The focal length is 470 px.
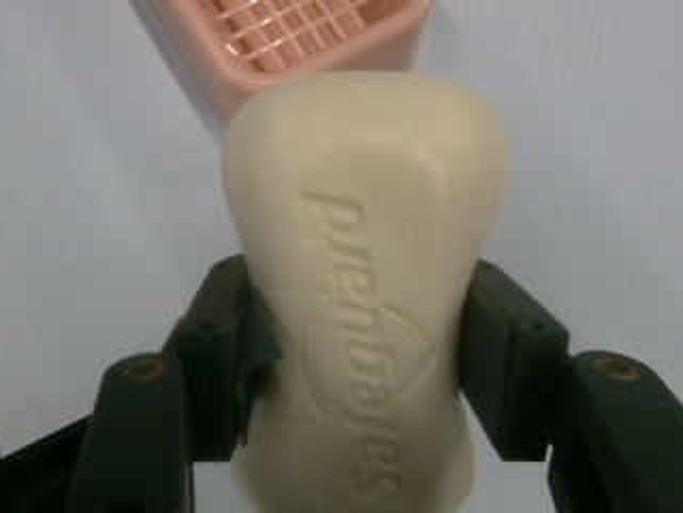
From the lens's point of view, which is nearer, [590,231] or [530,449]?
[530,449]

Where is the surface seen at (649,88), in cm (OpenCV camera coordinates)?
(13.0, -7.1, 20.5)

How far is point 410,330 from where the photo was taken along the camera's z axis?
0.081m

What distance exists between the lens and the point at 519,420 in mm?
77

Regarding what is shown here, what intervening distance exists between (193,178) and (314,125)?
0.111 meters

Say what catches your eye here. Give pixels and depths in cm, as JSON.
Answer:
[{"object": "cream soap bar", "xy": [368, 321], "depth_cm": 8.0}]

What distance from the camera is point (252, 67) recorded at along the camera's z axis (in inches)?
6.67

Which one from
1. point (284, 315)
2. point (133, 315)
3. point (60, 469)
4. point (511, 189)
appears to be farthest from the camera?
point (511, 189)

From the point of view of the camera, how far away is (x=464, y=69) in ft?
0.642

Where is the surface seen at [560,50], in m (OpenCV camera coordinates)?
(0.092, -0.087, 0.203)

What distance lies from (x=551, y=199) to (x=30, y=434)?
0.696ft

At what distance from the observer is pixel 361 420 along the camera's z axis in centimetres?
8.1

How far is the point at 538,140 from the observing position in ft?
0.638

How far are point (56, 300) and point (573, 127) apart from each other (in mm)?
213

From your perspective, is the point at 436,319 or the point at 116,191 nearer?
the point at 436,319

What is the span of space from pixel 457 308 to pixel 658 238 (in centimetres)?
15.0

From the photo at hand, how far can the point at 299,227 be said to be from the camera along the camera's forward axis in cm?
7.8

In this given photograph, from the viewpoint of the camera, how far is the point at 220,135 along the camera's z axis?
0.178 metres
